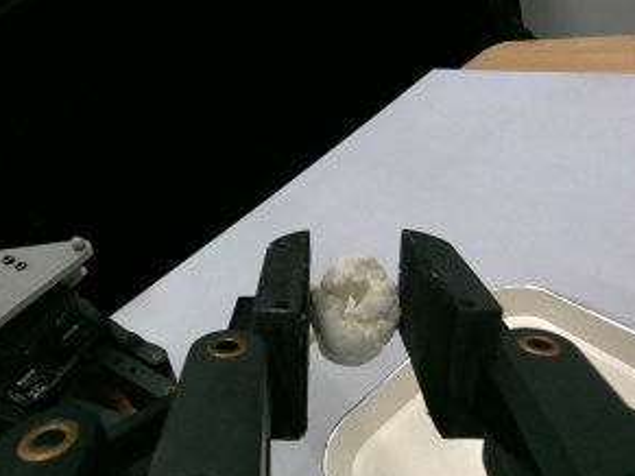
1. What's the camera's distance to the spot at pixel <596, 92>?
38.6 centimetres
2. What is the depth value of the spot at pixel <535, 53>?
53.5 centimetres
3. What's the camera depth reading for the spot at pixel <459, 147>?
42.9 centimetres
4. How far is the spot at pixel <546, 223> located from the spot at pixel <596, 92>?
15.7 centimetres
